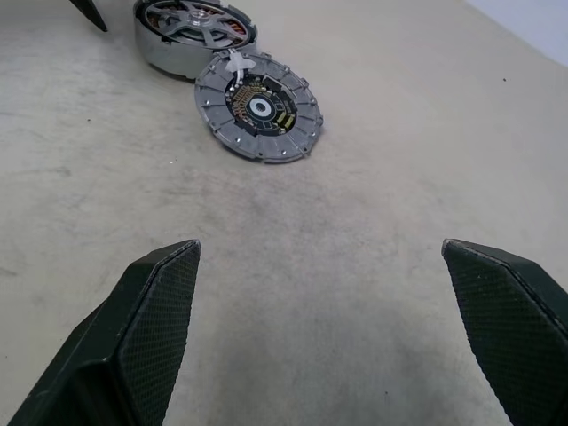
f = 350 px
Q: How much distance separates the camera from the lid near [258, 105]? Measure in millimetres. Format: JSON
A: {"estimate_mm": 226}
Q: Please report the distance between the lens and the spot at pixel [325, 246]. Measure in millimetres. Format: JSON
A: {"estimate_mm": 181}
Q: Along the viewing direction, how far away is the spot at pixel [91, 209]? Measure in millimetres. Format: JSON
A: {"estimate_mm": 158}
